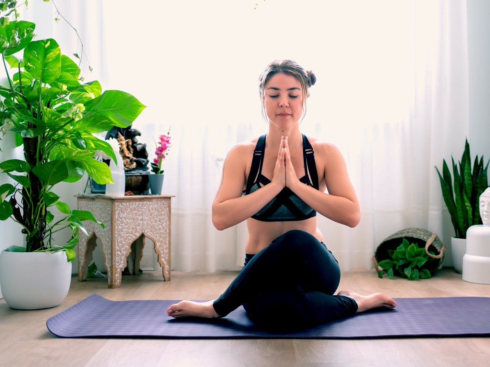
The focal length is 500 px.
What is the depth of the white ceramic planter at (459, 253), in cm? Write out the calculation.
Edge pixels: (458, 238), (458, 272)
True size ≈ 23.1 cm
Apparent size = 272 − 238 = 34 px
Distance = focal length × true size ÷ apparent size = 500 × 23.1 ÷ 34 = 339.7 cm
